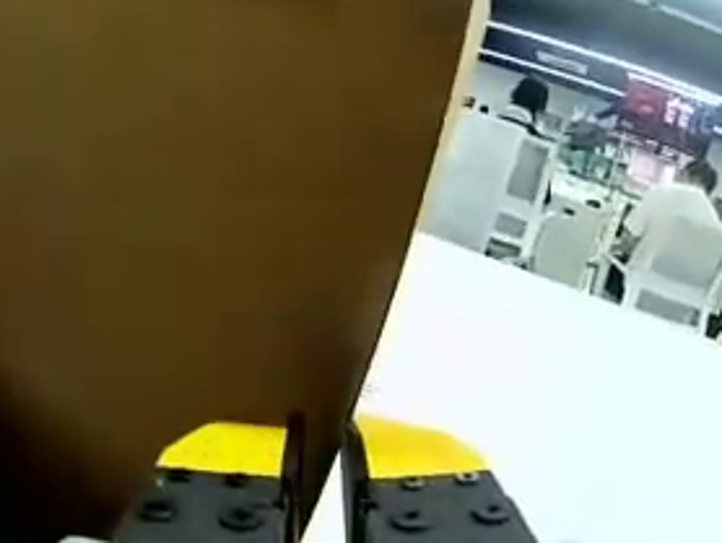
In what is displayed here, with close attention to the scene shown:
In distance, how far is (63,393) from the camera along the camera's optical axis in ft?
0.545

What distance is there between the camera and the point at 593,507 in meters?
0.337

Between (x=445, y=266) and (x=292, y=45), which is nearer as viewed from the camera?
(x=292, y=45)

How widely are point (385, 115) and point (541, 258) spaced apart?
275.0 cm

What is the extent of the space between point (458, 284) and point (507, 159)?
43.1cm

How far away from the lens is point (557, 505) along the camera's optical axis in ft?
1.099

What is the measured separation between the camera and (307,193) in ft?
0.462

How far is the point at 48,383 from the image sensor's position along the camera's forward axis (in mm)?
168

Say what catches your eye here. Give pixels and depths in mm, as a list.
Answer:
- lid (128,159): 159 mm
- table (598,393): 523 mm

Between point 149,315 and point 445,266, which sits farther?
point 445,266

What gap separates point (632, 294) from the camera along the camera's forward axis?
2.323 meters

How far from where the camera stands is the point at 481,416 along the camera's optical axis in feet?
1.409

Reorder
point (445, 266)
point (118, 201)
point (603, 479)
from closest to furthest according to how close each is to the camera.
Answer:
point (118, 201), point (603, 479), point (445, 266)

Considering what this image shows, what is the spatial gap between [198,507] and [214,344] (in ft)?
0.248

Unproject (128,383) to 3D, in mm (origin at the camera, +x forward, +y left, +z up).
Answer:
(158, 71, -37)

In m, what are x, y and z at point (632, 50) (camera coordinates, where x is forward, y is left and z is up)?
(4.791, -2.871, 2.112)

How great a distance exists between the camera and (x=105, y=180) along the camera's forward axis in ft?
0.530

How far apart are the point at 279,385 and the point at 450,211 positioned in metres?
0.994
